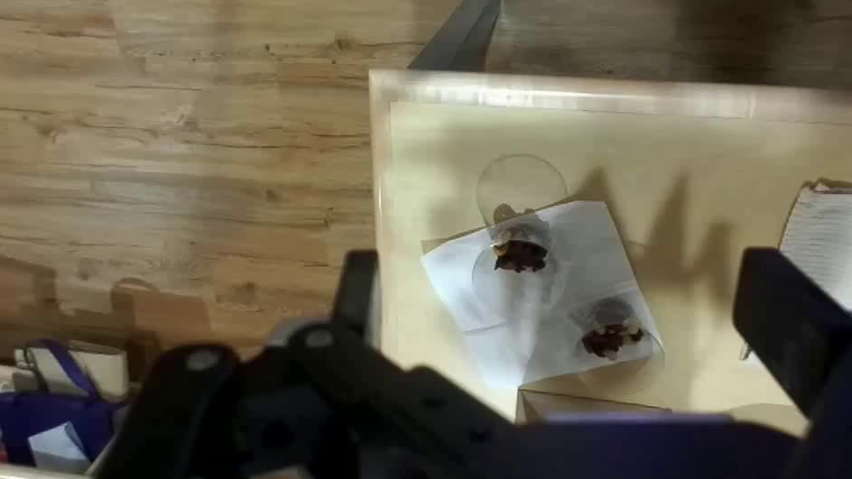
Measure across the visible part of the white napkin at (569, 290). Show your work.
Physical size ≈ 20.1 cm
Endpoints: (461, 330), (631, 268)
Size in pixels = √((631 − 461)² + (330 − 268)²) = 181 px
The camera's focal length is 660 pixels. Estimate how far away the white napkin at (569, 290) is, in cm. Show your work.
Depth = focal length × physical size / size in pixels = 660 × 20.1 / 181 = 73.3 cm
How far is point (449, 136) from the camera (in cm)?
66.0
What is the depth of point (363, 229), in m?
1.623
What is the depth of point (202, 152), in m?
1.602
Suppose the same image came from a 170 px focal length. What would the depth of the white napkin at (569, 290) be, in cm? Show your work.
Depth = focal length × physical size / size in pixels = 170 × 20.1 / 181 = 18.9 cm
